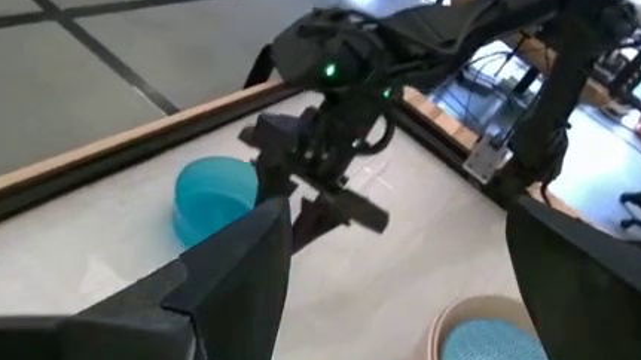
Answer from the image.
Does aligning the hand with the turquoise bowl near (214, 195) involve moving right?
no
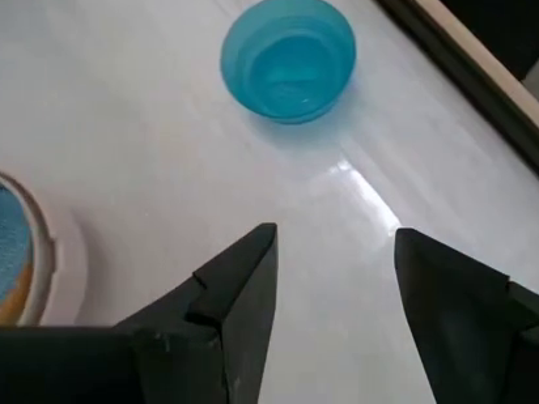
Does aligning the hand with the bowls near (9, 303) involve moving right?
no
